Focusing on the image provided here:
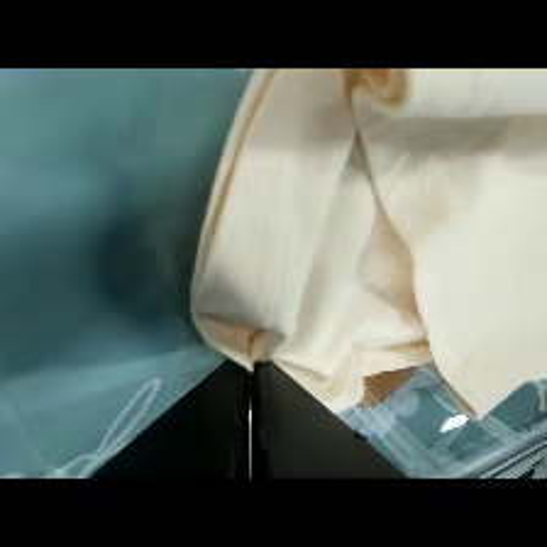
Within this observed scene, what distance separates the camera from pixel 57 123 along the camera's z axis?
0.285 feet

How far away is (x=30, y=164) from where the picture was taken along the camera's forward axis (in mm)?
88
